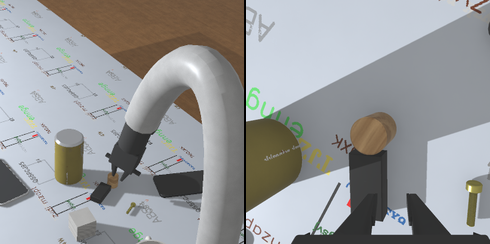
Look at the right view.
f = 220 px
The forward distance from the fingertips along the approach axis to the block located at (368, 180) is 4.4 cm.
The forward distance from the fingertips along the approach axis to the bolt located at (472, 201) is 3.3 cm.
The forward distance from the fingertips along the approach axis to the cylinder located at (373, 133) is 2.9 cm.
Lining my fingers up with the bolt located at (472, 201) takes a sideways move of 5.8 cm right.
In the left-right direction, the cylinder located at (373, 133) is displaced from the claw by 1.2 cm left.
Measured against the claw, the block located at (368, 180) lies left.
